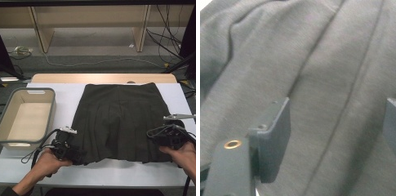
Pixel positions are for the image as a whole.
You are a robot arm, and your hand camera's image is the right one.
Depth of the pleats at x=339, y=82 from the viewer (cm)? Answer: 17.4
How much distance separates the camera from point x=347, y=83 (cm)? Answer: 17.2
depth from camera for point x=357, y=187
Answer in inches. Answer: 5.8
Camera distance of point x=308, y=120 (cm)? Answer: 17.0
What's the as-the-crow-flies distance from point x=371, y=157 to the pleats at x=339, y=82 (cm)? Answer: 7.6
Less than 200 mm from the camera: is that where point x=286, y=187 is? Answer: Yep.
